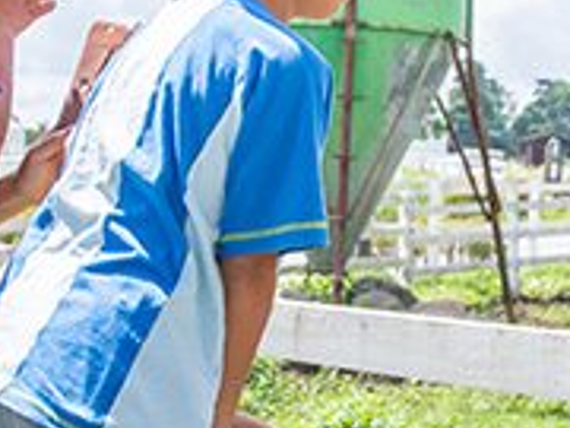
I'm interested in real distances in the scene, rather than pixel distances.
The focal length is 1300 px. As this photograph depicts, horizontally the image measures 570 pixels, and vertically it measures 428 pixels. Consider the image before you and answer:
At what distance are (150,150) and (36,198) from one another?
2.81 ft

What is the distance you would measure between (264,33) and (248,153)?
15 cm

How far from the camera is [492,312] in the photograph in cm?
1214

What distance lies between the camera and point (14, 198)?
2.41 metres

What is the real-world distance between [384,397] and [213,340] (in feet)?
20.3

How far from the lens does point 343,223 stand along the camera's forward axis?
11223 millimetres

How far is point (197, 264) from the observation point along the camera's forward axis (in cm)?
155

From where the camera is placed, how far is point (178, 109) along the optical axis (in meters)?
1.56

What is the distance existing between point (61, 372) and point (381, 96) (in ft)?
32.1

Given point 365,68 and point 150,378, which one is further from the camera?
point 365,68

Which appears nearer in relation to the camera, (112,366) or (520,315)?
(112,366)

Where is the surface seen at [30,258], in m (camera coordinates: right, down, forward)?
(-0.30, 0.05, 1.65)

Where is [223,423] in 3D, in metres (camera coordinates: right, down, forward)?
(-0.07, 0.26, 1.65)

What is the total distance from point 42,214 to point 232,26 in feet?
1.09

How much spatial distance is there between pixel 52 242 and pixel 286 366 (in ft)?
24.2

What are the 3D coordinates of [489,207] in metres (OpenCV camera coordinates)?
(2.05, -0.06, 12.99)

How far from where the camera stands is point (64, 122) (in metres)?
2.37

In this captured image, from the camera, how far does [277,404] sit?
7.91 meters

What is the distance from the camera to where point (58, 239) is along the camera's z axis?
1626 mm

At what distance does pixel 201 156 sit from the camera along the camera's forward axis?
1551 millimetres
